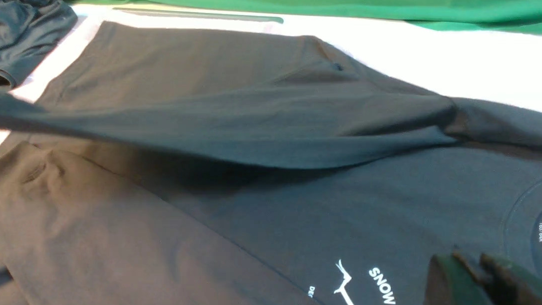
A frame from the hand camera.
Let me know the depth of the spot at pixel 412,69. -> 54.2 cm
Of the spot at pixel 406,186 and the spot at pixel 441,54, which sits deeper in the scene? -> the spot at pixel 441,54
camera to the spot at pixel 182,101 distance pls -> 57.3 cm
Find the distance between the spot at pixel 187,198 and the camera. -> 48.6 cm
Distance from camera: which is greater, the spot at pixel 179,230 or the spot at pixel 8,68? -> the spot at pixel 8,68
